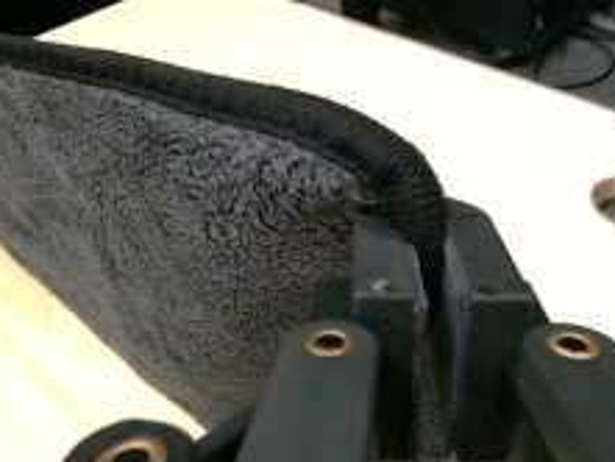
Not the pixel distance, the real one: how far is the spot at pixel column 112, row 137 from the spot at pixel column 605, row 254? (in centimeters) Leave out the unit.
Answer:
28.0
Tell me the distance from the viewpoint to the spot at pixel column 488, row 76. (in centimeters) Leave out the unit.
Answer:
46.6
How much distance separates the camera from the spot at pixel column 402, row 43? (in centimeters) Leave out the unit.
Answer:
51.6
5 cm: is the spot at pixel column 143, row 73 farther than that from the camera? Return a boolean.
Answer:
true
